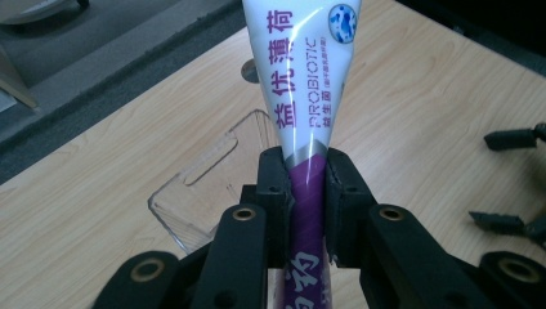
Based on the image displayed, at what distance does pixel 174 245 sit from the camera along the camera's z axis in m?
0.293

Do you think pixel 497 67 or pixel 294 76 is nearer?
pixel 294 76

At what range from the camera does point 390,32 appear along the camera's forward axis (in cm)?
40.8

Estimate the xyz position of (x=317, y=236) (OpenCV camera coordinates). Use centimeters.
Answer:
(1.4, 2.6, 8.9)

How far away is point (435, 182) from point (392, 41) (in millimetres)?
215

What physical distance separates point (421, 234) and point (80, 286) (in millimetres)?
338

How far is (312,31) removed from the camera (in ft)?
0.293

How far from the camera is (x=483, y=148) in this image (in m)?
0.315

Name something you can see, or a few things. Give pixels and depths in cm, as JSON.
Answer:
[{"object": "tube", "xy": [309, 84], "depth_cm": 9.0}, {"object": "box", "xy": [206, 174], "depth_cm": 22.6}]

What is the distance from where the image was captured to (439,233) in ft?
0.911

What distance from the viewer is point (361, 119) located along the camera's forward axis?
345 mm

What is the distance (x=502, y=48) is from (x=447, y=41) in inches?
38.95

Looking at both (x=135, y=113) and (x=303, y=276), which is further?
(x=135, y=113)

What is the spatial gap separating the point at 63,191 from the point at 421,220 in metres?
0.406

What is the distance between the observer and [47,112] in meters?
1.185

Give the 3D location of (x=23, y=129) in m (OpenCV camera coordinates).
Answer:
(-1.034, -0.105, 1.149)

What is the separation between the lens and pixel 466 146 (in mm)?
318

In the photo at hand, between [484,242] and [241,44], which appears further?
[241,44]
